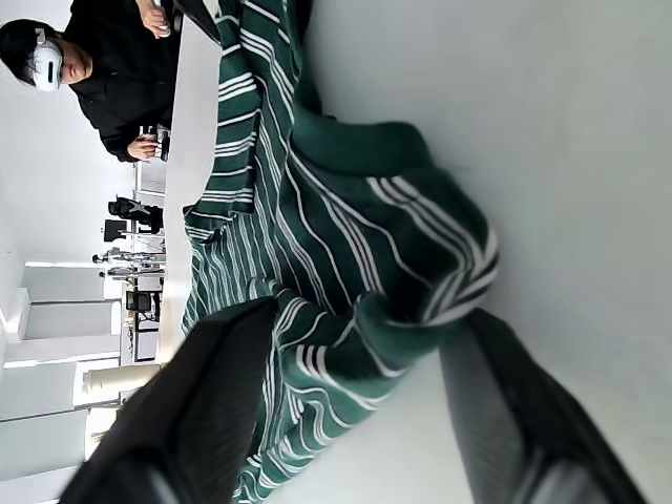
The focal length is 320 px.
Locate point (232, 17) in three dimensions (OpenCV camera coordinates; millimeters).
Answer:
(-65, -149, 184)

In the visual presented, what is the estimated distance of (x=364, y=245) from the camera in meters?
0.11

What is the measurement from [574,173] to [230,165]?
211mm

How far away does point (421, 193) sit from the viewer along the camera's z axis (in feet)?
0.31

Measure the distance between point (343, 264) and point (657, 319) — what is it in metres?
0.09

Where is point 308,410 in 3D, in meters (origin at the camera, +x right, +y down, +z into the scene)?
(-0.015, 0.057, 0.133)

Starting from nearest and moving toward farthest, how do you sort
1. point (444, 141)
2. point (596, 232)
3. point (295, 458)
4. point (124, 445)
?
point (124, 445)
point (596, 232)
point (444, 141)
point (295, 458)

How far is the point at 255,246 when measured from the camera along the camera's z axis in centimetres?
20.1

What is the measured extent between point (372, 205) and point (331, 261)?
31 millimetres

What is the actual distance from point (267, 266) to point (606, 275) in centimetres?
15.3

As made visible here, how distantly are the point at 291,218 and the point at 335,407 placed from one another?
0.266ft

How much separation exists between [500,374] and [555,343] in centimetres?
2.7

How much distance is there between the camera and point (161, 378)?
0.206ft

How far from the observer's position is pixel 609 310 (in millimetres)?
72

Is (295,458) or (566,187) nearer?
(566,187)

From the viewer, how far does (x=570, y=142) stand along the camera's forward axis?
3.04 inches

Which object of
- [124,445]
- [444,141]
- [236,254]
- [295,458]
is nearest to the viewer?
[124,445]

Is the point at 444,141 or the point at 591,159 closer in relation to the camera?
the point at 591,159

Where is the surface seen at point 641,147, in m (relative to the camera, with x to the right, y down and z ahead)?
(0.063, -0.027, 0.067)

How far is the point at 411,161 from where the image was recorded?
0.10 m

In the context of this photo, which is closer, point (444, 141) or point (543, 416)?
point (543, 416)

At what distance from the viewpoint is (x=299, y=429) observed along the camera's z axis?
14.6cm

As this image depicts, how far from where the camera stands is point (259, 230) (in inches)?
7.58
